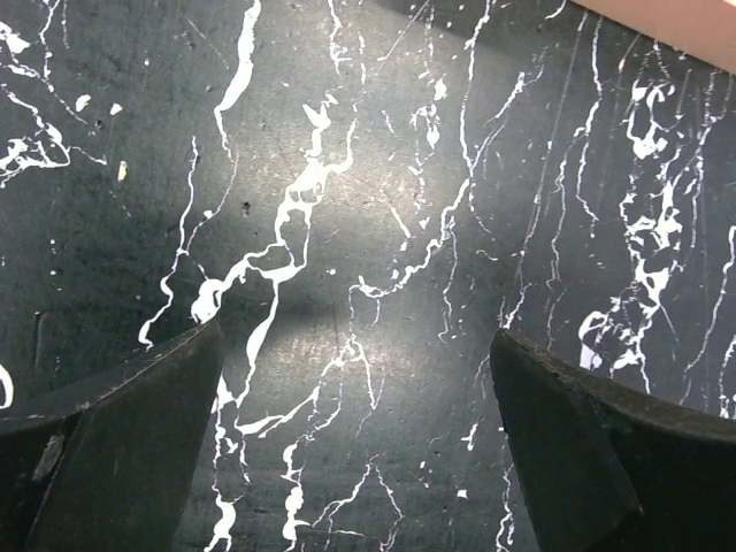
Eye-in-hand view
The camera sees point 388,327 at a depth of 22.7 centimetres.
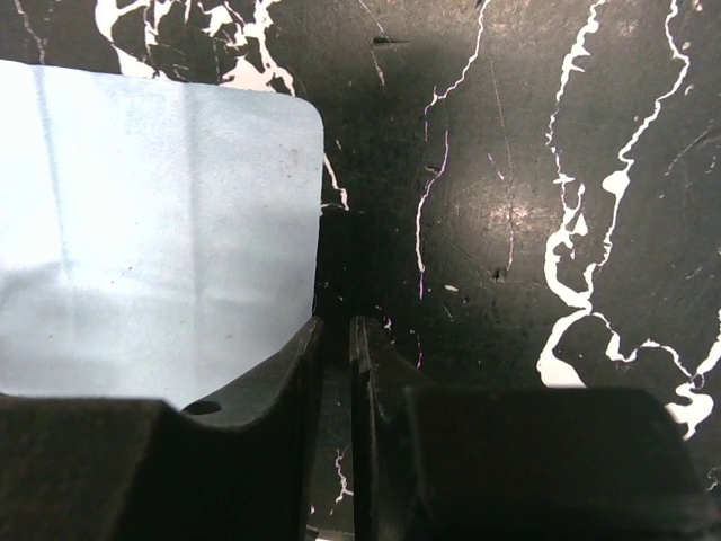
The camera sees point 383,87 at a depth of 12.4 centimetres.
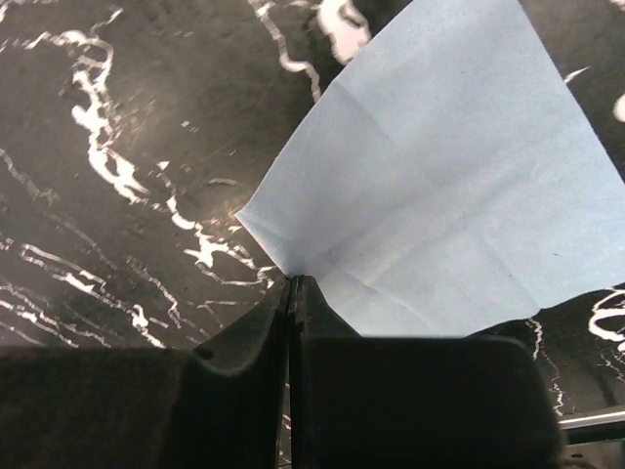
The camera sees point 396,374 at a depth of 3.2 centimetres.
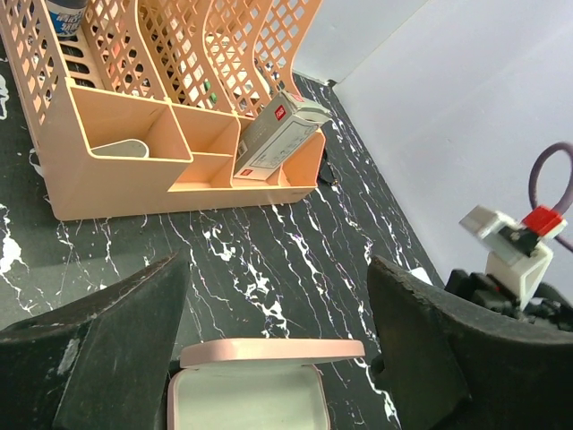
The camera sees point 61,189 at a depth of 26.7 centimetres.
